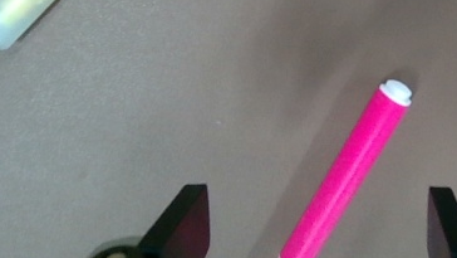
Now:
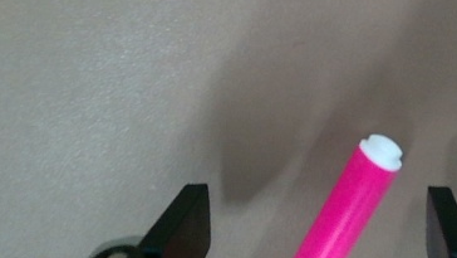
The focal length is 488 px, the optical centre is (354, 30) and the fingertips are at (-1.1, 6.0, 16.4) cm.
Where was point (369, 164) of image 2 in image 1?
[386, 102]
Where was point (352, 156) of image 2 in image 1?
[372, 98]
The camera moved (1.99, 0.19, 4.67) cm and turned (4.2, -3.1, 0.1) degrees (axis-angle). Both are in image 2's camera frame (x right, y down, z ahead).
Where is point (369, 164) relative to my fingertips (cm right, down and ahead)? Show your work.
Match in image 1: (386, 102)
Lens distortion: small
Without the rotation = (386, 102) rotated by (-4.2, 3.1, -0.1) degrees = (413, 139)
Shift in x = 413 - 369 = 44 px
Pixels from centre = 413 - 354 = 59 px
Depth = (focal length · move right - pixels from centre · move ahead) / shift = (488 · 1.99 - 59 · 4.67) / 44 = (971.12 - 275.53) / 44 = 695.59 / 44 = 15.8 cm
Right of the camera = (x - centre x) · depth / focal length = (369 - 354) · 15.8 / 488 = 0.5 cm
Down from the camera = (y - centre y) · depth / focal length = (164 - 30) · 15.8 / 488 = 4.3 cm
From the fingertips = (right, down, depth) - fingertips = (0.5, 4.3, 15.8) - (-1.1, 6.0, 16.4) = (1.6, -1.7, -0.6) cm
Between the fingers? maybe
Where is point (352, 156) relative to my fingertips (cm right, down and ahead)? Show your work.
Match in image 1: (372, 98)
Lens distortion: small
Without the rotation = (372, 98) rotated by (-4.2, 3.1, -0.1) degrees = (399, 135)
Shift in x = 399 - 352 = 47 px
Pixels from centre = 399 - 354 = 45 px
Depth = (focal length · move right - pixels from centre · move ahead) / shift = (488 · 1.99 - 45 · 4.67) / 47 = (971.12 - 210.15) / 47 = 760.97 / 47 = 16.2 cm
Right of the camera = (x - centre x) · depth / focal length = (352 - 354) · 16.2 / 488 = -0.1 cm
Down from the camera = (y - centre y) · depth / focal length = (156 - 30) · 16.2 / 488 = 4.2 cm
From the fingertips = (right, down, depth) - fingertips = (-0.1, 4.2, 16.2) - (-1.1, 6.0, 16.4) = (1.0, -1.8, -0.2) cm
Between the fingers? maybe
